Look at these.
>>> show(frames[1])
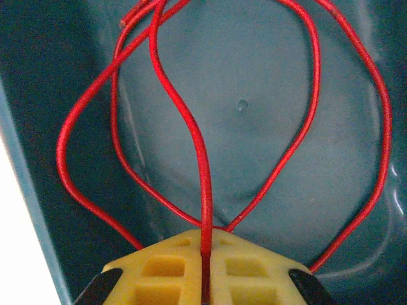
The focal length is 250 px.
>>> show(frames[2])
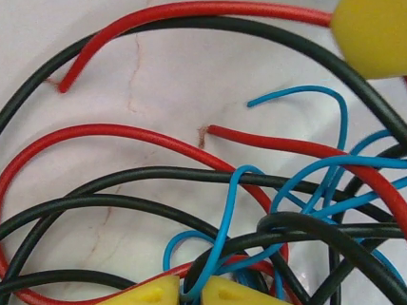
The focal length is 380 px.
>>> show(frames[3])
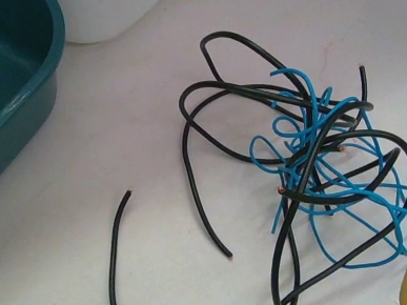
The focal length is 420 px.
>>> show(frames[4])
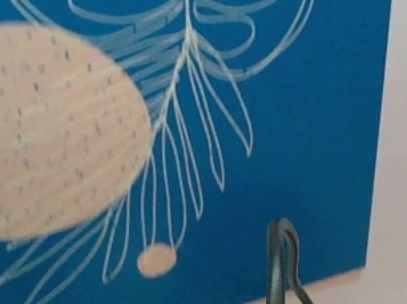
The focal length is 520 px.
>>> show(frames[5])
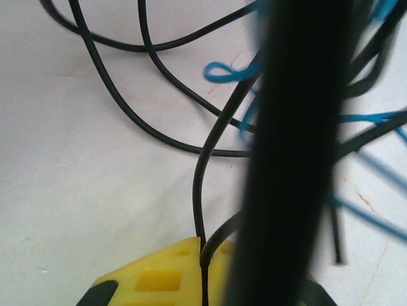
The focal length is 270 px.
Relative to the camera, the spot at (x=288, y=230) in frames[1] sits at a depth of 0.139 meters.
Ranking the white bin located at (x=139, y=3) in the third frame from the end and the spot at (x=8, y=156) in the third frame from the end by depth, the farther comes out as the white bin located at (x=139, y=3) in the third frame from the end.
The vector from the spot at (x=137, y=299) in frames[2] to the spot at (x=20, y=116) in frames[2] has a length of 0.062 meters.
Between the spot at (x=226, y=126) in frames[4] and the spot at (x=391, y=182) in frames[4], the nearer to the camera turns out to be the spot at (x=226, y=126) in frames[4].
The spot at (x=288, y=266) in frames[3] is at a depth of 0.242 meters.
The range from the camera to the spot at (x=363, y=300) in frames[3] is 0.242 meters.
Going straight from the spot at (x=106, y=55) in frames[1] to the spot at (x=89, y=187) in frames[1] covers 0.075 meters.
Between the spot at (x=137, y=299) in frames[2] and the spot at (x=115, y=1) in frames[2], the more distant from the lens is the spot at (x=115, y=1) in frames[2].
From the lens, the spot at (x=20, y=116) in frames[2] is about 0.103 meters away.
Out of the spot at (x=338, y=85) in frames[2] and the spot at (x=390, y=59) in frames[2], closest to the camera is the spot at (x=390, y=59) in frames[2].
